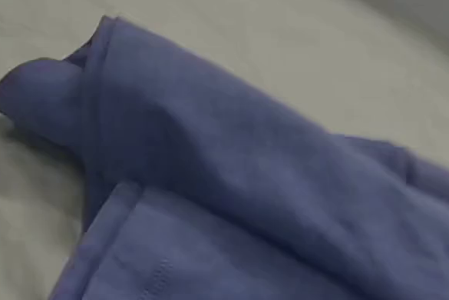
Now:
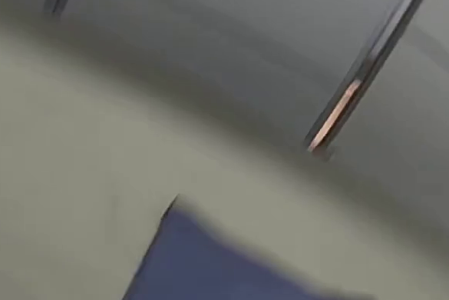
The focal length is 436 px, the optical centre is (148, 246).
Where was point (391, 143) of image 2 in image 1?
out of view
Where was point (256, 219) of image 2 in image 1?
[289, 3]
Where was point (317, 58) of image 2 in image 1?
out of view
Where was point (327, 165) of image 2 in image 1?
out of view
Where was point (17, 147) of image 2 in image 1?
out of view
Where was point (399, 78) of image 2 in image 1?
out of view
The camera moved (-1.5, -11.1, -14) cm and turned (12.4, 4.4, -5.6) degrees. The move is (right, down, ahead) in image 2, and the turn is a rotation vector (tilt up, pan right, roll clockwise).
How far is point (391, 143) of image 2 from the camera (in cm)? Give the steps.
Match in image 1: out of view, so can't triangulate
Depth by eye ≈ 136.7 cm
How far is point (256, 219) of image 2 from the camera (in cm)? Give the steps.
Match in image 1: (289, 3)
Lens distortion: too large to triangulate
Depth by eye ≈ 59.2 cm
